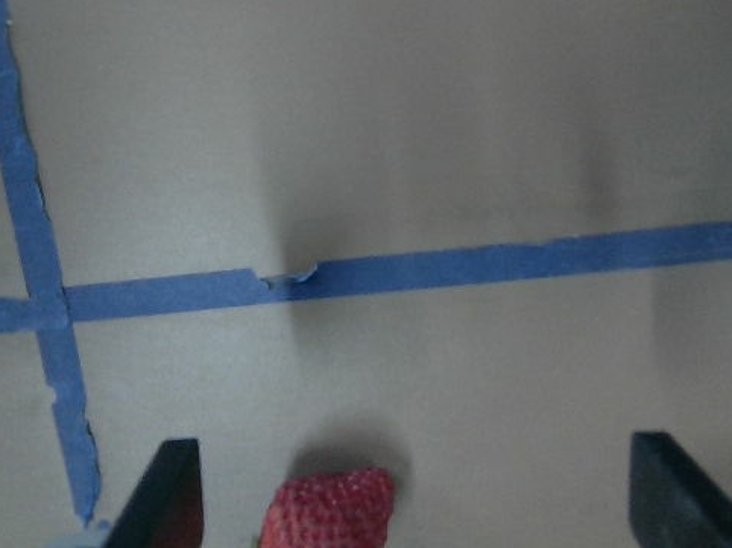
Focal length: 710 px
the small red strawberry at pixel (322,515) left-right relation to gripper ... Left
